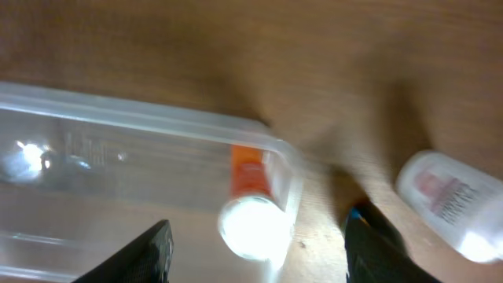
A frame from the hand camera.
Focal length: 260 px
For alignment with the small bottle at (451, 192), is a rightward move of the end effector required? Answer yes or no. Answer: yes
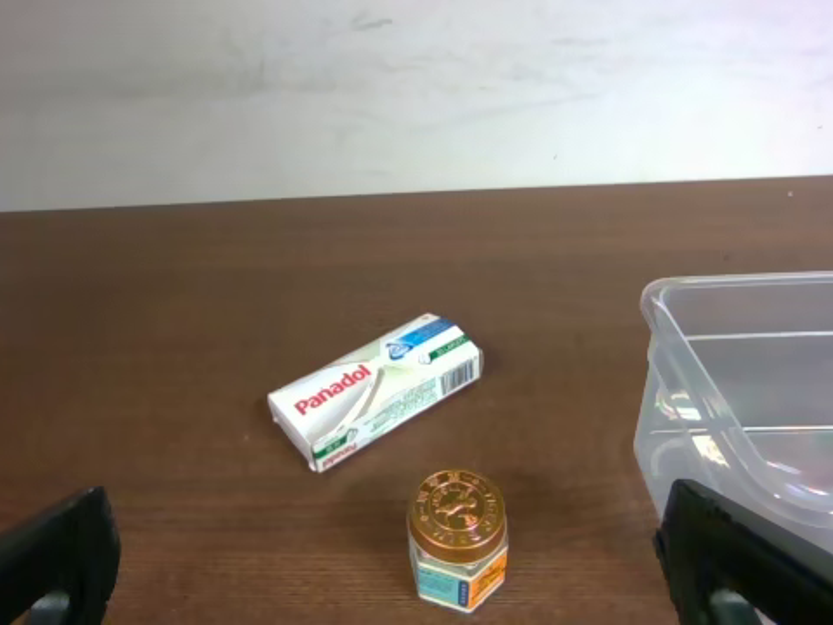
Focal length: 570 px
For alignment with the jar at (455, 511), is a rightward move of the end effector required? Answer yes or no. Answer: yes
